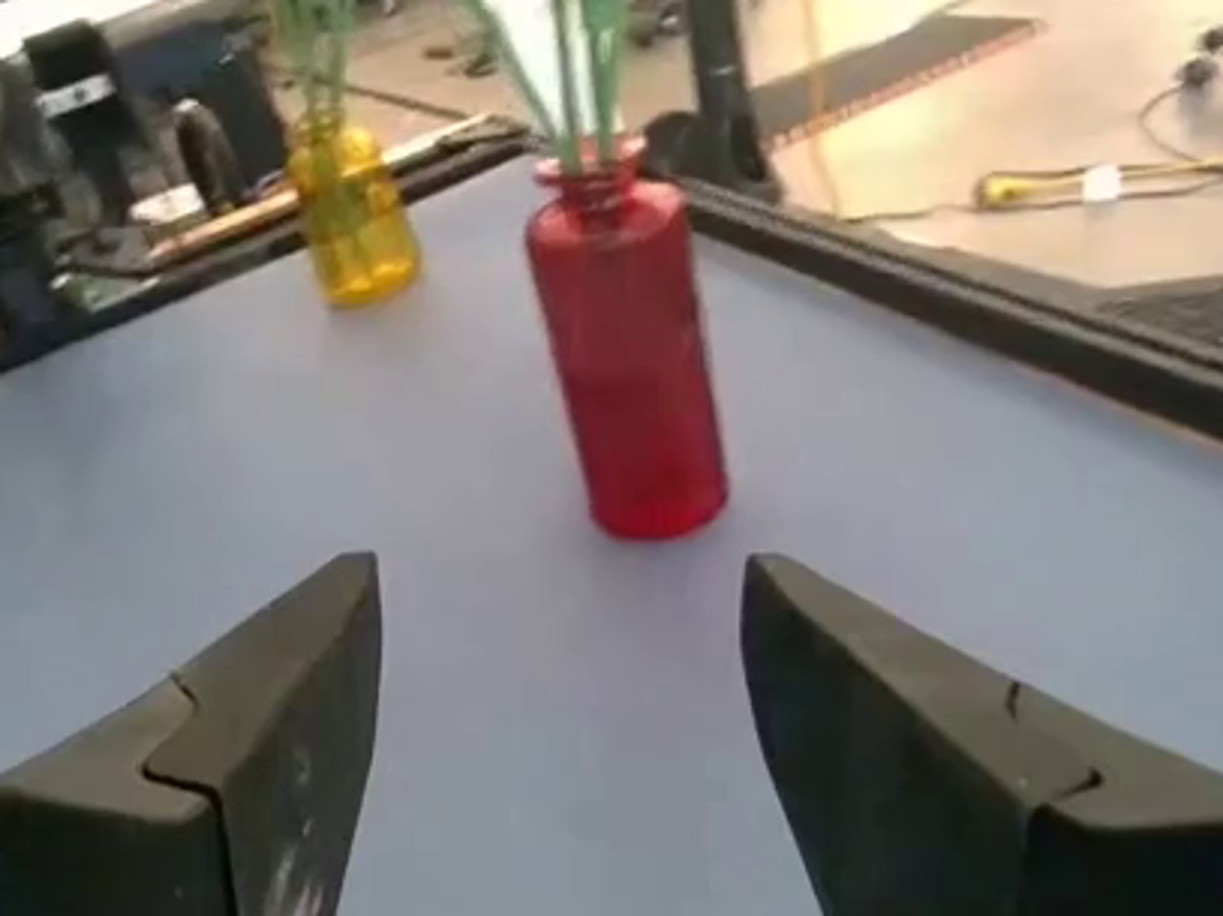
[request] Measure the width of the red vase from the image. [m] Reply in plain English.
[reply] I'd say 0.049 meters.
